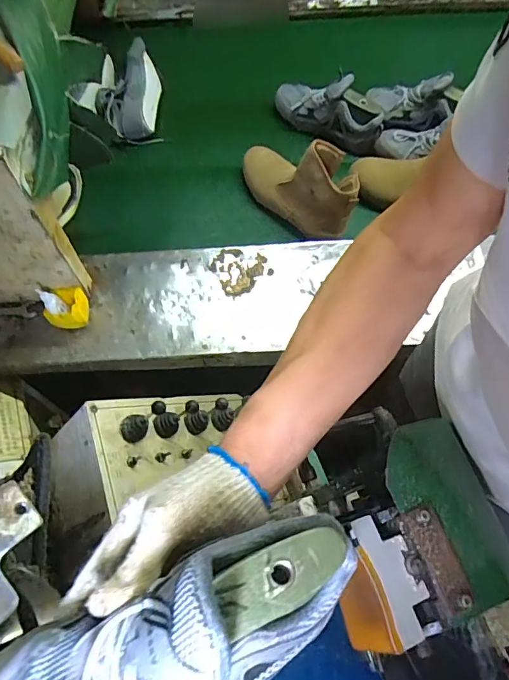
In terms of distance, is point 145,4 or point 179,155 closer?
point 179,155

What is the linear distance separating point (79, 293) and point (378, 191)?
0.64m

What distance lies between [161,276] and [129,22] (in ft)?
2.65

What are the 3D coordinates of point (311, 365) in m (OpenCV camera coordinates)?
(0.046, 0.021, 0.374)

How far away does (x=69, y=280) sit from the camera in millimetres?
809

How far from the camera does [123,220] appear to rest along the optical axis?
1013 mm

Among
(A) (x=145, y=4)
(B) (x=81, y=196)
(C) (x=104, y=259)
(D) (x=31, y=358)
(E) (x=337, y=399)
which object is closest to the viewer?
(E) (x=337, y=399)

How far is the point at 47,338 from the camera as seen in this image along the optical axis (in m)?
0.83

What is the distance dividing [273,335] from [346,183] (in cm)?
32.7

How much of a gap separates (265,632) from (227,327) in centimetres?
61.9

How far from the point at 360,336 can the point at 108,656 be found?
0.28 m

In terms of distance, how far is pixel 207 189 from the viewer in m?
1.04

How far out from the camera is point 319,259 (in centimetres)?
90.7

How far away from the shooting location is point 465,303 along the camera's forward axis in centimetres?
53.7

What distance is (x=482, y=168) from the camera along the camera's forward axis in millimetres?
290

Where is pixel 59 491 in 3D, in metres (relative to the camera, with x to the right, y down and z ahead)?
(-0.307, 0.238, 0.720)

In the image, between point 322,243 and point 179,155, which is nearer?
point 322,243

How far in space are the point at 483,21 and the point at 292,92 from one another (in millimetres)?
632

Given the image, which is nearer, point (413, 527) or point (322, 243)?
point (413, 527)

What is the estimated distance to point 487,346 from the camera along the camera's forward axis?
0.43 m

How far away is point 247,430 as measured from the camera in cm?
35.9

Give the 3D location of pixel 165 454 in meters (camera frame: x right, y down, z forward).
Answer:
(-0.136, 0.175, 0.703)

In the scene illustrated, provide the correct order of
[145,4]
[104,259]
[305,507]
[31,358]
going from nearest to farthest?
[305,507], [31,358], [104,259], [145,4]
